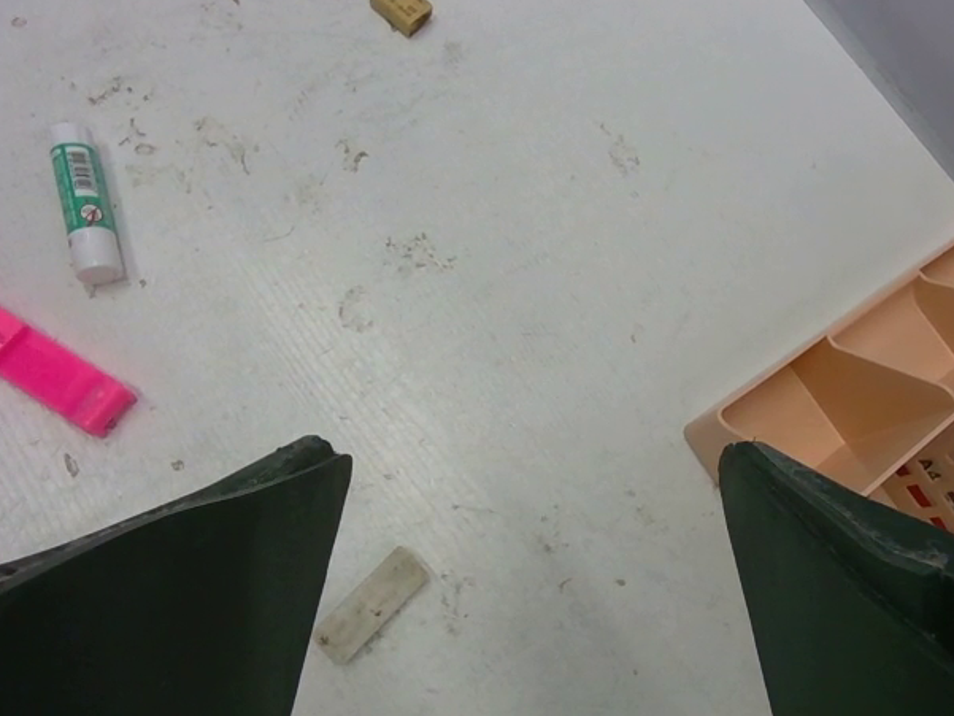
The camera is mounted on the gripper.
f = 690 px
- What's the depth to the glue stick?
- 32.8 cm.
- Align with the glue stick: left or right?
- Left.
